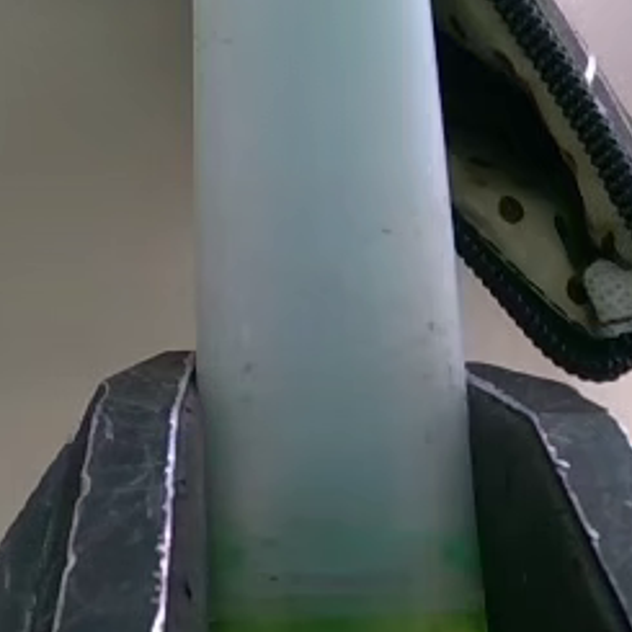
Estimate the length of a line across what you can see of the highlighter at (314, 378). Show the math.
True size ~ 2.3 cm
Opposite edges: (197, 381), (465, 376)
Size in the image = sqrt((465 - 197)**2 + (381 - 376)**2) = 268 px
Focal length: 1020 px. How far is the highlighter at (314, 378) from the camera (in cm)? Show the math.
Distance from the camera = focal length * true size / size in the image = 1020 * 2.3 / 268 = 8.8 cm
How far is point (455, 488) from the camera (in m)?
0.084
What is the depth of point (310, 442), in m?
0.083
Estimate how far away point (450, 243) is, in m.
0.091
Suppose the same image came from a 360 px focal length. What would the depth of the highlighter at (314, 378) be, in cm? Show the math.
Distance from the camera = focal length * true size / size in the image = 360 * 2.3 / 268 = 3.1 cm
